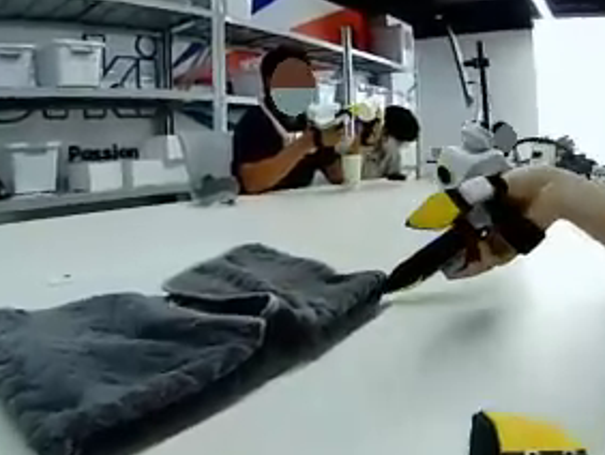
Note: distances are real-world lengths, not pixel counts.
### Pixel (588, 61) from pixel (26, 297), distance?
657.2 cm.

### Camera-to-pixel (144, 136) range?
308.5 cm.

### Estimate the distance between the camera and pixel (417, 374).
31.3 cm.

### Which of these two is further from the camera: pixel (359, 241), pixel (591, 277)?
Pixel (359, 241).

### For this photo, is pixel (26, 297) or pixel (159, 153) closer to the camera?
Pixel (26, 297).

